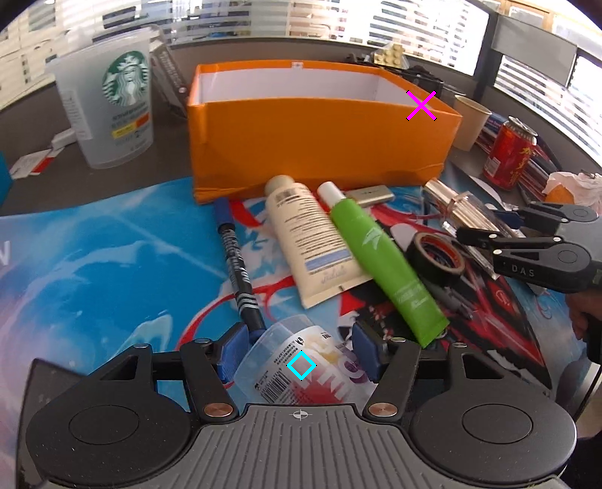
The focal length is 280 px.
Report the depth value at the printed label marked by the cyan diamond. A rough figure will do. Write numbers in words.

one hundred thirteen millimetres

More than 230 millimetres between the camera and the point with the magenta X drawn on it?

yes

